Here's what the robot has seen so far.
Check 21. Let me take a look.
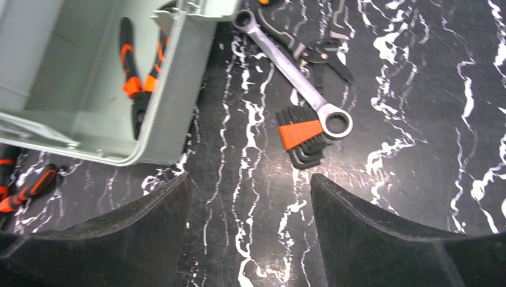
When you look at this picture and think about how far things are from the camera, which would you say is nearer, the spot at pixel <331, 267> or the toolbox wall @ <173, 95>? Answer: The spot at pixel <331, 267>
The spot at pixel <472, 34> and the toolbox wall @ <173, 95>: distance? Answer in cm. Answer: 36.1 centimetres
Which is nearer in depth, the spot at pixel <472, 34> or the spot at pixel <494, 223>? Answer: The spot at pixel <494, 223>
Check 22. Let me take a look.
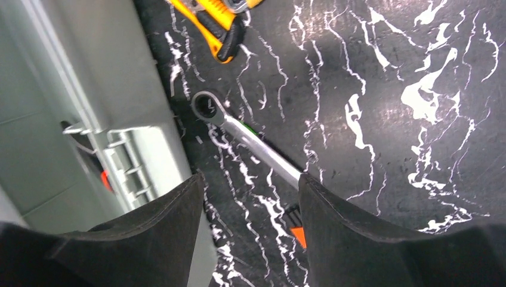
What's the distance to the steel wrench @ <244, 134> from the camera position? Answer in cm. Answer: 27.1 centimetres
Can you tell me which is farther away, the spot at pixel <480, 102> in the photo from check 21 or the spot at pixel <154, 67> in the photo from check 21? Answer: The spot at pixel <154, 67> in the photo from check 21
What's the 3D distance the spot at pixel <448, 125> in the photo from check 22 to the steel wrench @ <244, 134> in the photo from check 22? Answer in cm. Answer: 18.1 centimetres
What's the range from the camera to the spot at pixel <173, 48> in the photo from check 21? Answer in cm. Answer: 25.3 centimetres
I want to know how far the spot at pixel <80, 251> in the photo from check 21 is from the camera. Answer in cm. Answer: 5.4 centimetres
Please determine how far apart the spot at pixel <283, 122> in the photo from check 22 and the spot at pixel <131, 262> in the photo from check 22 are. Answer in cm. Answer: 21.0 centimetres
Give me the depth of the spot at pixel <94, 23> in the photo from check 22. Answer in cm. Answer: 19.3 centimetres
